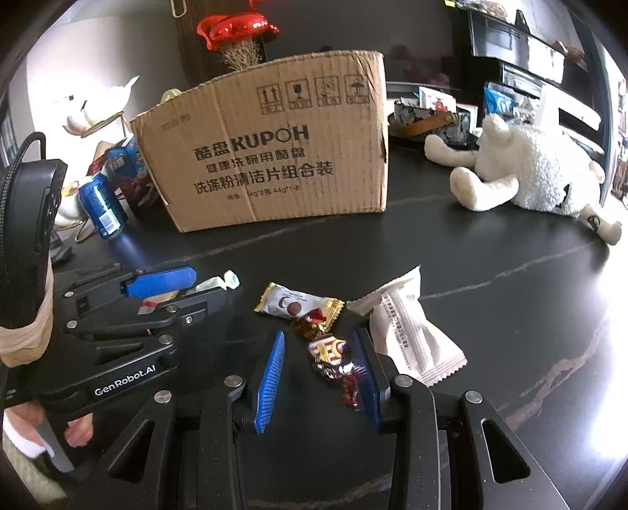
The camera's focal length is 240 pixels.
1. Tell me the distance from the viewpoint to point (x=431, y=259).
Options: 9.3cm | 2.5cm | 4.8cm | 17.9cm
17.9cm
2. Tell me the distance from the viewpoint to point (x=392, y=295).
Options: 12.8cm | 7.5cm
12.8cm
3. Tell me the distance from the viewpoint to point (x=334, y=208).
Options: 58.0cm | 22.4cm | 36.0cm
22.4cm
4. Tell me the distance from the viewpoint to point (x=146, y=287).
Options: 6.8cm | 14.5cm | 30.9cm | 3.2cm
14.5cm
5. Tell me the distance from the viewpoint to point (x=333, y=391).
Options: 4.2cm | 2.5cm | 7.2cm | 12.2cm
12.2cm
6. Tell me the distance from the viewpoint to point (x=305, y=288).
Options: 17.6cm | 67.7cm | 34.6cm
17.6cm
